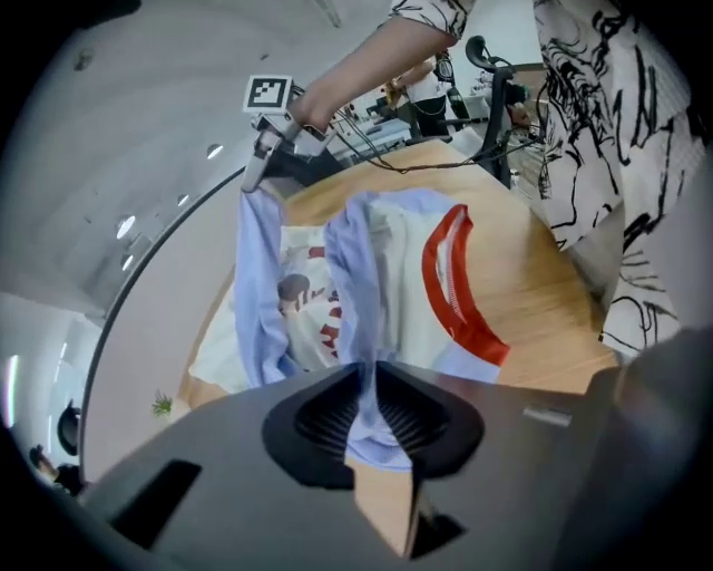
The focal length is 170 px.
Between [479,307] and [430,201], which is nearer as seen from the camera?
[479,307]

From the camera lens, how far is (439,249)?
21.5 cm

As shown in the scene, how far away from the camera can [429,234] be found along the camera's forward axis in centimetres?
23.0

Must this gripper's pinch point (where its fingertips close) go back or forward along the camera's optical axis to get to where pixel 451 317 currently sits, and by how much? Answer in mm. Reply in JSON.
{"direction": "forward", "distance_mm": 54}

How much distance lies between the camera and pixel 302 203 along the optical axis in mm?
606

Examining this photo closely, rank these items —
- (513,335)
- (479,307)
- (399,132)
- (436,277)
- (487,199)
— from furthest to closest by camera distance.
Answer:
(399,132)
(487,199)
(436,277)
(479,307)
(513,335)

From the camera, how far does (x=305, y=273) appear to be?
299mm

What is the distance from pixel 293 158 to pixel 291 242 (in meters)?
0.21

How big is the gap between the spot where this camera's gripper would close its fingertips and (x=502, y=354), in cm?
12.1

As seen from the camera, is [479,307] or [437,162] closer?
[479,307]

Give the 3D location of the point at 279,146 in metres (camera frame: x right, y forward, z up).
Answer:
(-0.132, 0.208, 0.214)

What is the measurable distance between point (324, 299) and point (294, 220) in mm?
405

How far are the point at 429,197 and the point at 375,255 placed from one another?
0.15 metres

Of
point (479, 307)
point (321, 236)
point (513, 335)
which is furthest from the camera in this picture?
point (321, 236)

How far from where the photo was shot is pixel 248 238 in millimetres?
247

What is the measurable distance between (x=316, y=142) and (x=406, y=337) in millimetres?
312

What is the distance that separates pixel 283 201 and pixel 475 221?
2.892 ft

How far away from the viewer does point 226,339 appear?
294 mm

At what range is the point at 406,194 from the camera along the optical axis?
290mm

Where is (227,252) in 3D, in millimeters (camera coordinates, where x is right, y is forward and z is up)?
(-488, 511, 106)

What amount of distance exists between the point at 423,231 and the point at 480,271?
101 mm

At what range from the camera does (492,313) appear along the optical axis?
5.77 inches

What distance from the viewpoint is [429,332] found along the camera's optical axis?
0.16m

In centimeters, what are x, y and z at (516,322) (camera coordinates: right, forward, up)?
(15.3, 13.1, -4.1)

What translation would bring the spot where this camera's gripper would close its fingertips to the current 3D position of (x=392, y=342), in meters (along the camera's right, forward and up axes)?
(0.023, 0.058, -0.010)

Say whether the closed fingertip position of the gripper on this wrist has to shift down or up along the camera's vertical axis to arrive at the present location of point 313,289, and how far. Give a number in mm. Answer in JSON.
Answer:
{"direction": "up", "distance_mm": 41}

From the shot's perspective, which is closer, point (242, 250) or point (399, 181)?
point (242, 250)
